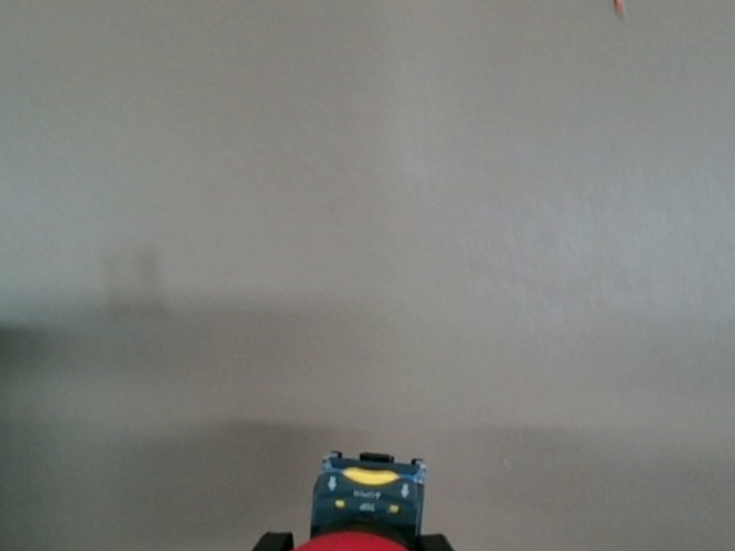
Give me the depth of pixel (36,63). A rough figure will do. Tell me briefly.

Approximately 26cm.

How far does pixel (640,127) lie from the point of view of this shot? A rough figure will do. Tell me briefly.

Approximately 26cm.

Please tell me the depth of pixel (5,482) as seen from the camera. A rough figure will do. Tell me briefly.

About 26cm from the camera.

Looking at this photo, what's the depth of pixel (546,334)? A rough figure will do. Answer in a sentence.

Its depth is about 26cm.

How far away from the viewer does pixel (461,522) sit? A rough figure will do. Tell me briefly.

Somewhere near 26cm.

